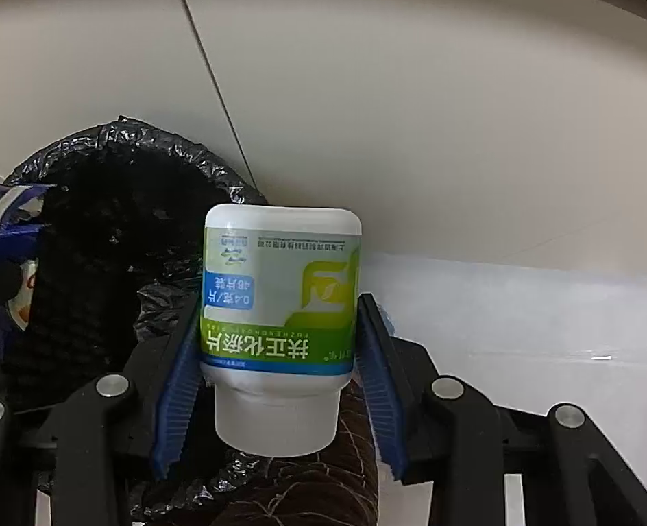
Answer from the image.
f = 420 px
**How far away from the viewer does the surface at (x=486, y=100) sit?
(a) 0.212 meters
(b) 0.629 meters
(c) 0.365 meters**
(a)

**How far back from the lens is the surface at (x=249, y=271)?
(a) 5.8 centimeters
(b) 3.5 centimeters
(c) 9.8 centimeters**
(c)

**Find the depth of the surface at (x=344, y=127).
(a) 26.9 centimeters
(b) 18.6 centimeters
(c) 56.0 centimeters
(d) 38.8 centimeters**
(a)

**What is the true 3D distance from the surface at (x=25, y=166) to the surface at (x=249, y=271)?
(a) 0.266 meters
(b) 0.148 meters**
(a)

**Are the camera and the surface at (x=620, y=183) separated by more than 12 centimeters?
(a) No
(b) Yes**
(b)

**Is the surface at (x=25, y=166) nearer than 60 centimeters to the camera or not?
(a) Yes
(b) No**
(a)

